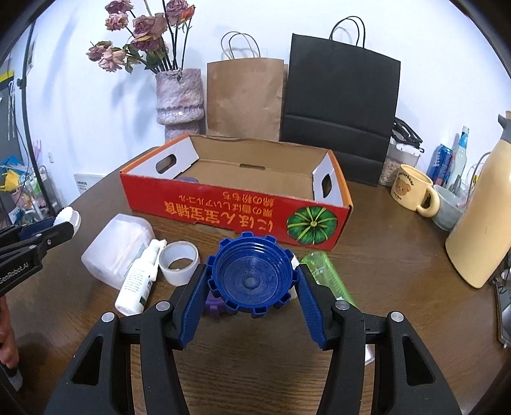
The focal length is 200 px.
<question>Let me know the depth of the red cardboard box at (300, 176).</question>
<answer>Approximately 40.7 cm</answer>
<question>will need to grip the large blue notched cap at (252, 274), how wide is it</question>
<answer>Approximately 5.0 cm</answer>
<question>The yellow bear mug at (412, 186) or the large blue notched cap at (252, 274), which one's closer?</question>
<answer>The large blue notched cap</answer>
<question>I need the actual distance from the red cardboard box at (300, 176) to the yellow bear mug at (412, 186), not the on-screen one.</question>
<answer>Approximately 25.7 cm</answer>
